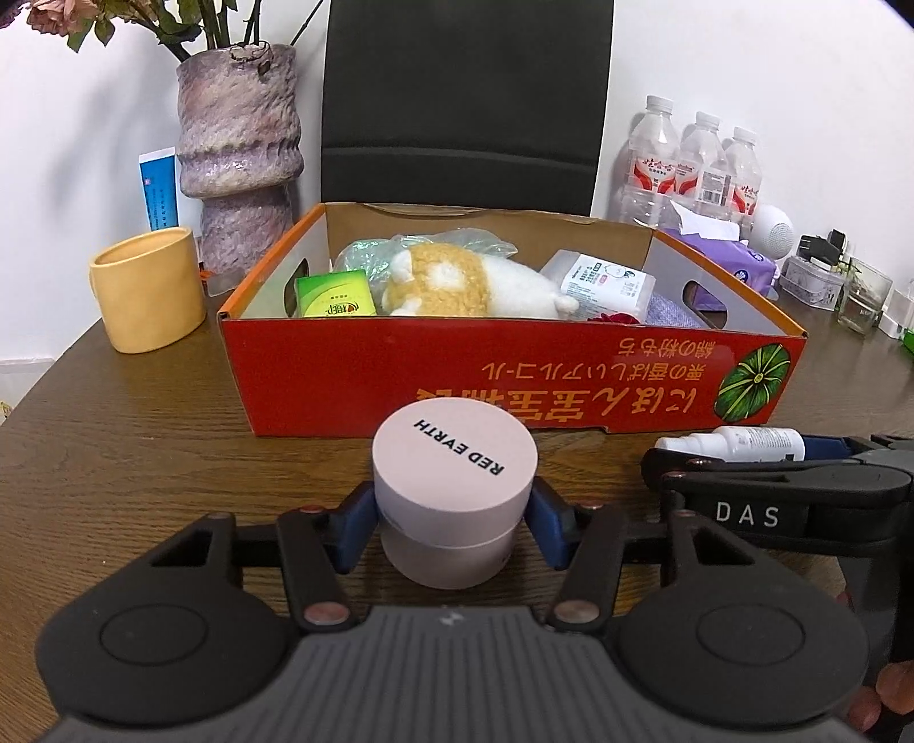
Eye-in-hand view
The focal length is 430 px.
The pink jar at pixel column 455, row 486 and the wooden table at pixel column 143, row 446 sit about 18.9 cm from each other.
The small green carton at pixel column 335, row 298 and the stone-coloured vase at pixel column 240, row 149 sit about 20.2 cm from each other.
The red cardboard box at pixel column 514, row 378 and the yellow mug at pixel column 149, row 286 sit about 26.8 cm from each other.
From the look of it, the stone-coloured vase is 31.1 cm from the camera.
From one end to the other, the pink jar is roughly 7.0 cm.
From the look of it, the red cardboard box is 19.5 cm from the camera.
The distance between the lens and the yellow mug is 25.1 cm.
Along the camera's viewing axis, the pink jar is 12.2 cm out.
